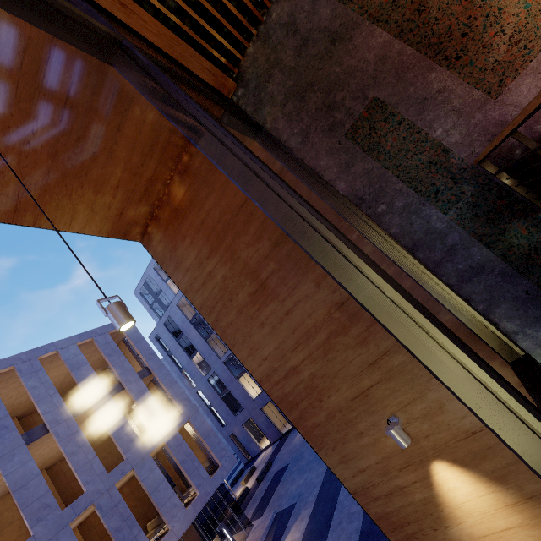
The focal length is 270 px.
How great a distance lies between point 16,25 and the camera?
8.48 feet

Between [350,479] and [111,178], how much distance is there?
5.61 meters

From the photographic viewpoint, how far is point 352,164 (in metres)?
3.21

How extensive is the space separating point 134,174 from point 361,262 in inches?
161

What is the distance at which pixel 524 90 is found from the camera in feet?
8.02

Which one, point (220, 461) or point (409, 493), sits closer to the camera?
point (409, 493)

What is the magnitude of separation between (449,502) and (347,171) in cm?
420

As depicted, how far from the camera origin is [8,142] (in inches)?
124

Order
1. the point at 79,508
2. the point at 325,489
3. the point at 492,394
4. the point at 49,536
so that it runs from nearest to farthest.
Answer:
1. the point at 492,394
2. the point at 49,536
3. the point at 79,508
4. the point at 325,489

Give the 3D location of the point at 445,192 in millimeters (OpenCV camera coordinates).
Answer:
(1836, -819, 2832)

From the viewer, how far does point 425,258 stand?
301cm

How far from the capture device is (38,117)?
3.14 meters

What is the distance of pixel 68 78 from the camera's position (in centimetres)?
303

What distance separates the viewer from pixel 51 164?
3.53 m

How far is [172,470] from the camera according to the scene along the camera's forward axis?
20.4 m

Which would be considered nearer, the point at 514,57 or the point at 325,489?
the point at 514,57

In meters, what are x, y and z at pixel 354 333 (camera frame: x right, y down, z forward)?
(1.09, 0.82, 3.51)

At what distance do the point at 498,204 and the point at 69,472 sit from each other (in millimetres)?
26577

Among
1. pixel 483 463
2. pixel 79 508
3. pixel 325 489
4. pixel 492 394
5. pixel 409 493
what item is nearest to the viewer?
pixel 492 394

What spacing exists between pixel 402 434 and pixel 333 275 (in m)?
2.87

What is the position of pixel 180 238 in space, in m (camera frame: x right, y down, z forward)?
(-1.55, -0.55, 4.67)

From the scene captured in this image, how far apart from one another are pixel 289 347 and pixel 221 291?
4.67 ft

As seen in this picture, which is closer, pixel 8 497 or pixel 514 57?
pixel 514 57
